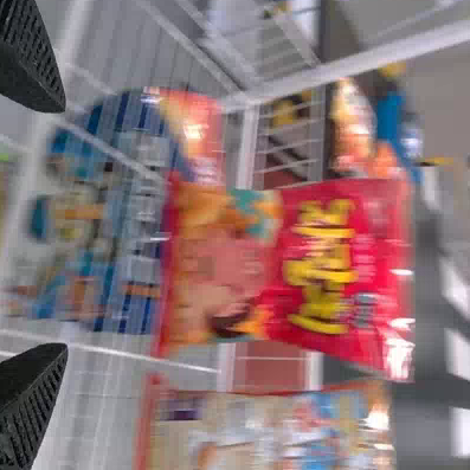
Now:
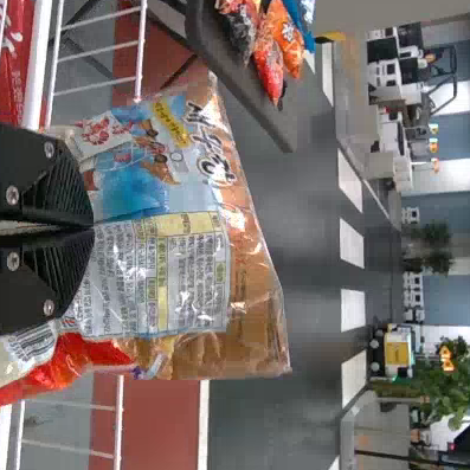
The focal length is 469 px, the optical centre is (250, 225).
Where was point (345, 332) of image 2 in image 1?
[458, 457]
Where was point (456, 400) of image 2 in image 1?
out of view
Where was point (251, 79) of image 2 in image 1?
hidden
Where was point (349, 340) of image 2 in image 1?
[464, 469]
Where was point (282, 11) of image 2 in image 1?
[389, 155]
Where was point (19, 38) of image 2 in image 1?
hidden
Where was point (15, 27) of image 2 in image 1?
hidden
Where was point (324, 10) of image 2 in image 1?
[426, 139]
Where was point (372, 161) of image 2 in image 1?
out of view
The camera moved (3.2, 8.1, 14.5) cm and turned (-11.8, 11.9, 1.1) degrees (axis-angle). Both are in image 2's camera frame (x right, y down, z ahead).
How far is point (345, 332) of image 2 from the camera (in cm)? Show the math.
Match in image 1: (458, 457)
Lens distortion: small
Corrected for the turn = (458, 457) rotated by (11.8, -11.9, -1.1) degrees = (342, 333)
Parallax in x = 342 - 345 = -3 px, too small to triangulate
Depth by eye ≈ 590.3 cm
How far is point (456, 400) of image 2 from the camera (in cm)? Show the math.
Match in image 1: out of view, so can't triangulate
Depth by eye ≈ 686.7 cm
